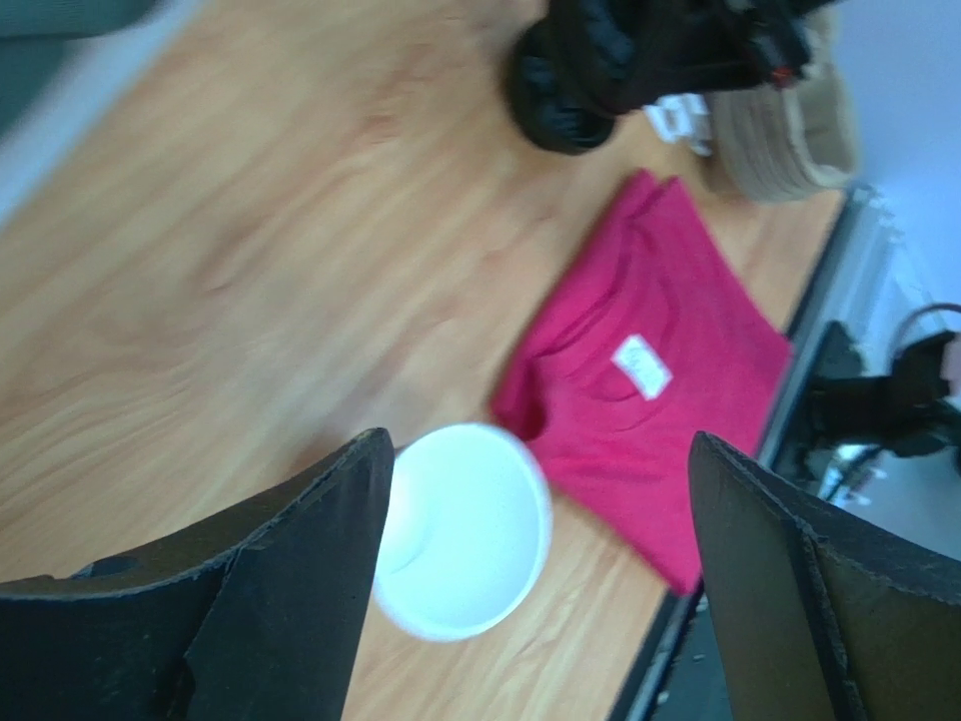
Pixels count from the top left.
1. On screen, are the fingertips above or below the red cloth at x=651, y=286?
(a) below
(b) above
(a)
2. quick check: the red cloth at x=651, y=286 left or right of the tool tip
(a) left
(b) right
(b)
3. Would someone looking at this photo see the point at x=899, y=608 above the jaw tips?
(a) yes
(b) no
(b)
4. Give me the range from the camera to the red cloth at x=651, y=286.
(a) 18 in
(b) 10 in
(a)
